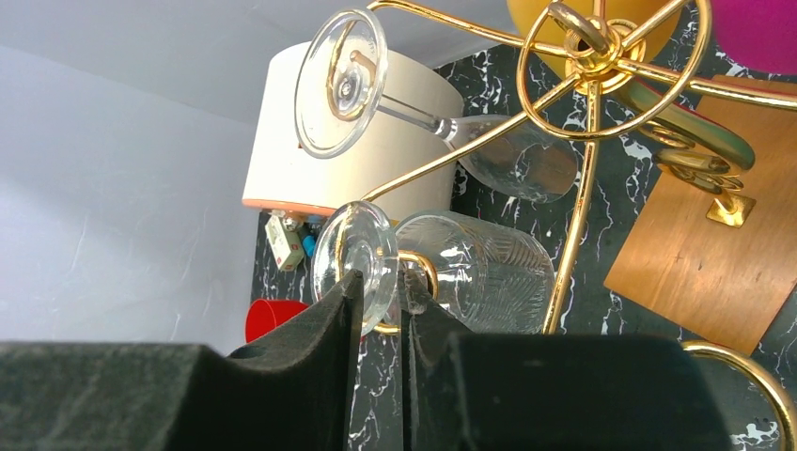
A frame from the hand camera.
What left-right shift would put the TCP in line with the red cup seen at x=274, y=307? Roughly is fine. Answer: Best guess: 0.16 m left.
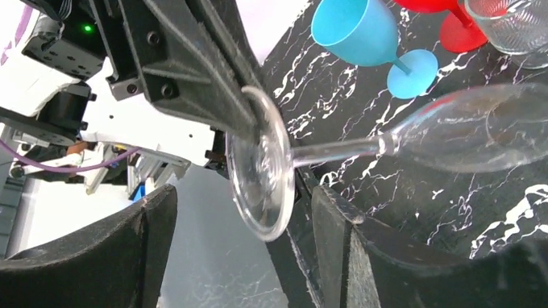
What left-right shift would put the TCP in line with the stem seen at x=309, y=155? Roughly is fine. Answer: Best guess: 0.03 m right.
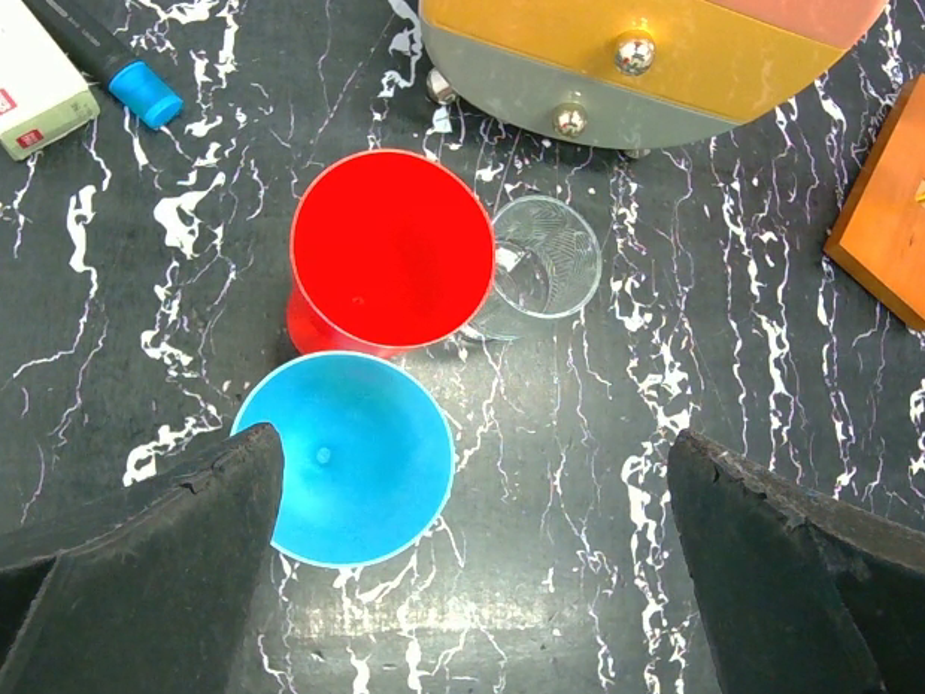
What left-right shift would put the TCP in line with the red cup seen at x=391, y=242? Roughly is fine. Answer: Best guess: 0.04 m left.
